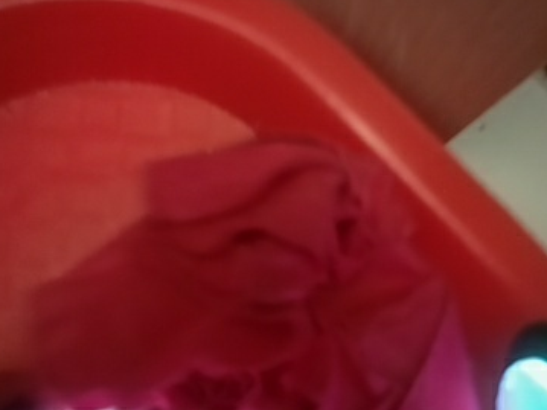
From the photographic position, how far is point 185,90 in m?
0.094

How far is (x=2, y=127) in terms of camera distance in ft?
0.293

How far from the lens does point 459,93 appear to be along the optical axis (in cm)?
7.2

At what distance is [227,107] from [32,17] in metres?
0.035

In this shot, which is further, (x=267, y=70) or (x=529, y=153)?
(x=529, y=153)

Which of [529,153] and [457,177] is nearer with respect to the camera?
[457,177]

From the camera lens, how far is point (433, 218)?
0.250 feet

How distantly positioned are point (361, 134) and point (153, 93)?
0.040 metres

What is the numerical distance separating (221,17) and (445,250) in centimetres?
5.1

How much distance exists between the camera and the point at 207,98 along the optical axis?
0.307 feet

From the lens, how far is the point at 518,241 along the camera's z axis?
75 mm

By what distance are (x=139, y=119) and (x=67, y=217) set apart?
0.83 inches

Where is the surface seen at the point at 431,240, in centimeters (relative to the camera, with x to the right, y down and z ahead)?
(2.5, 0.5, 7.7)

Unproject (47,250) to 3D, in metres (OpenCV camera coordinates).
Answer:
(-0.037, 0.008, 0.085)

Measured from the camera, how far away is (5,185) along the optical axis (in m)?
0.087

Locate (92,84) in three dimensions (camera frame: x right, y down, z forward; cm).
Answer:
(-3.3, -2.2, 9.3)

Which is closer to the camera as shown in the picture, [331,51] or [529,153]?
[331,51]

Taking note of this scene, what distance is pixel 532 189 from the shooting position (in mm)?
101

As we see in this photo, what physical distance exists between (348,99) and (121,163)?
4.1 centimetres

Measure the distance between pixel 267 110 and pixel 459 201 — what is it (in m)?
0.036

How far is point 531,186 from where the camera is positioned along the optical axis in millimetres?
101
